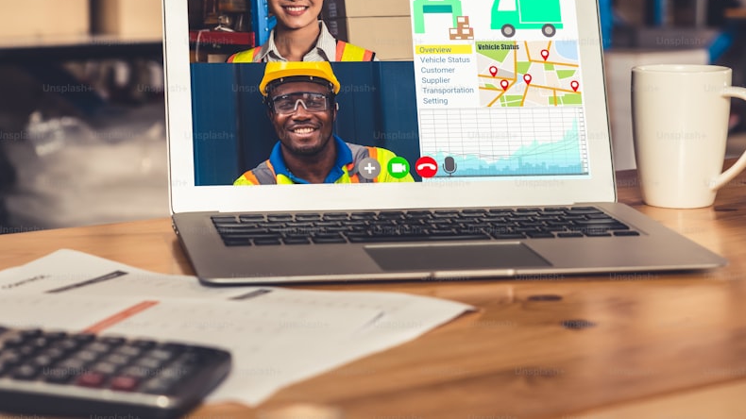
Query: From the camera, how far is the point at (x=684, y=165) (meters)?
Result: Roughly 1.130 meters.
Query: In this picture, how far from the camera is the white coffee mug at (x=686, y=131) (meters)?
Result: Roughly 1.123 meters.
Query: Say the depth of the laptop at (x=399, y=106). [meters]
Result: Roughly 1.110 meters.
